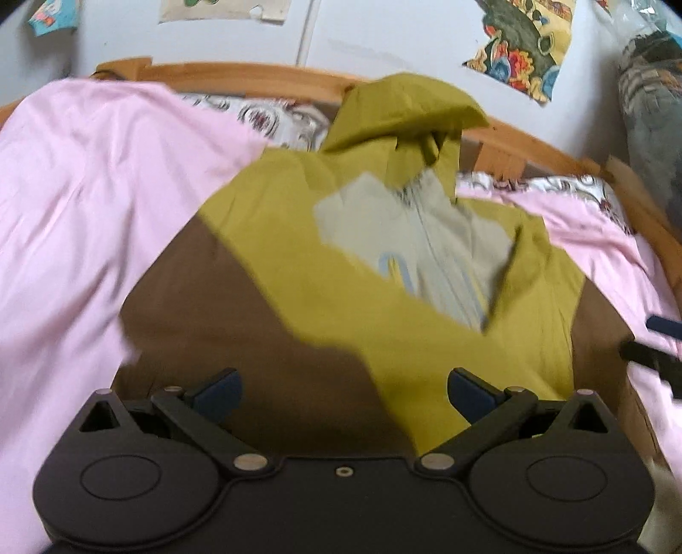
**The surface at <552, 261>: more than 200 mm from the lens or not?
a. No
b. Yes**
b. Yes

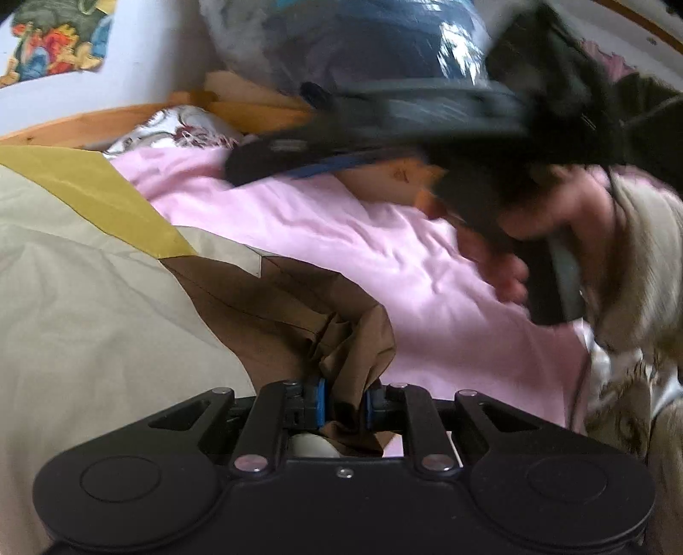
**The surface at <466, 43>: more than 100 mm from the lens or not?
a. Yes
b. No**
a. Yes

